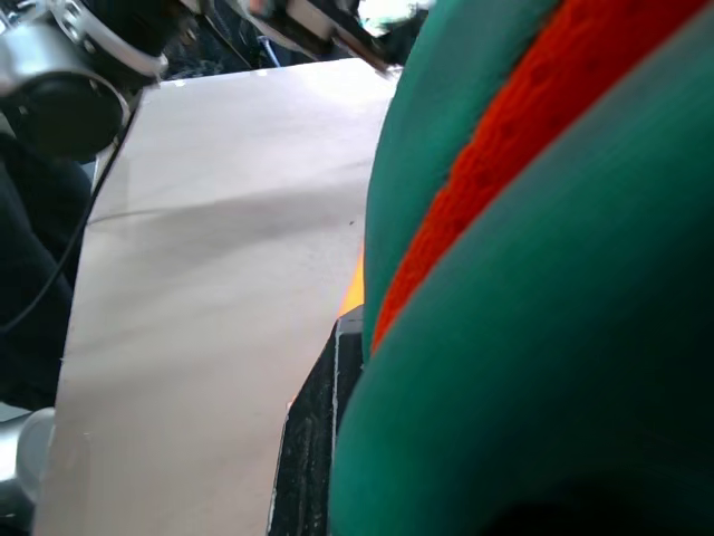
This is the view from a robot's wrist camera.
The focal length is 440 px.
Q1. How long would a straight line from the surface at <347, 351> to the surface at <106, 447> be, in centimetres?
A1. 20.9

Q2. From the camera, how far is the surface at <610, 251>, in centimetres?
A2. 4.7

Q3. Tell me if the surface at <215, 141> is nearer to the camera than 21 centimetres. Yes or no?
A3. No

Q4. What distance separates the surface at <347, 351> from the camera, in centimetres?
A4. 7.8

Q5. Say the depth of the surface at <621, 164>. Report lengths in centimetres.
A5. 4.7

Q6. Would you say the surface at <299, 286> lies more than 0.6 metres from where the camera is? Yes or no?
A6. No

